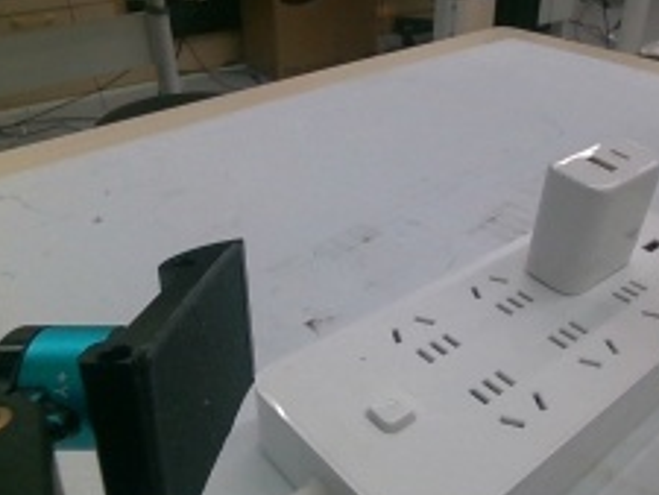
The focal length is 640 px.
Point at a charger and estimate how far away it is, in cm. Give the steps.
Position in the image: (593, 218)
Edges: (561, 290), (614, 144)
Size in the image = √((614 - 561)² + (290 - 144)²) = 155 px
True size ≈ 6.1 cm
Distance from the camera = focal length · true size / size in the image = 640 · 6.1 / 155 = 25.2 cm
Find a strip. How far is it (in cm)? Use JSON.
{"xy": [487, 408], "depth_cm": 20.4}
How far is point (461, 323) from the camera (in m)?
0.239
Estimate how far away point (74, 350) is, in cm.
8.1
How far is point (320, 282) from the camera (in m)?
0.310
